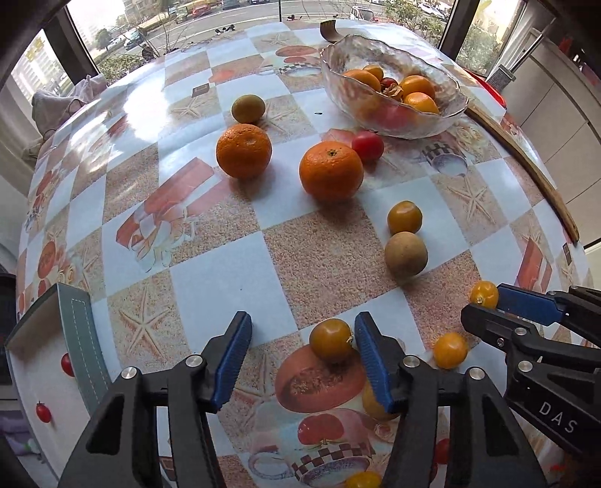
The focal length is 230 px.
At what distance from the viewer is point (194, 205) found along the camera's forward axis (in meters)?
0.144

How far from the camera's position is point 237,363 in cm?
9.0

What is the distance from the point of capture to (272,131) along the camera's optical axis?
0.163m

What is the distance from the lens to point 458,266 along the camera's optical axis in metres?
0.132

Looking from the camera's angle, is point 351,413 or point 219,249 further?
point 219,249

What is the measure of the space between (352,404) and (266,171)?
15.8cm

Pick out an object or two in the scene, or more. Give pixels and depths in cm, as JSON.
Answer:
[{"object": "tan round fruit", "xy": [406, 255], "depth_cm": 11.4}, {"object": "small yellow fruit", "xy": [483, 294], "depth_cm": 11.3}, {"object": "table", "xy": [225, 263], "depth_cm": 13.3}, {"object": "yellow tomato", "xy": [331, 340], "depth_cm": 10.5}, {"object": "greenish fruit", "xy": [248, 108], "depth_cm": 15.0}, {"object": "red tomato", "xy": [367, 145], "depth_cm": 13.9}]

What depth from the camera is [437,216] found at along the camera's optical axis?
0.143 metres

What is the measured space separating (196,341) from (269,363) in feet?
0.149

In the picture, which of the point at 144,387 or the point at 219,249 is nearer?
the point at 144,387

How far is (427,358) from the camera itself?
116 mm

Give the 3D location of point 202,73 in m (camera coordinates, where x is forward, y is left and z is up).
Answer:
(0.198, 0.123, 0.226)

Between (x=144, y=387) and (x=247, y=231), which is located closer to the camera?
(x=144, y=387)

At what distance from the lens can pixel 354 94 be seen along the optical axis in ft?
0.406

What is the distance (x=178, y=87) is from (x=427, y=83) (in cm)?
26.9

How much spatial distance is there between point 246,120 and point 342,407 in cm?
21.0

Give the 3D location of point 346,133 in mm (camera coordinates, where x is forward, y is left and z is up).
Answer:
(163, -34, 98)

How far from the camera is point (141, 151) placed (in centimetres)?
16.2
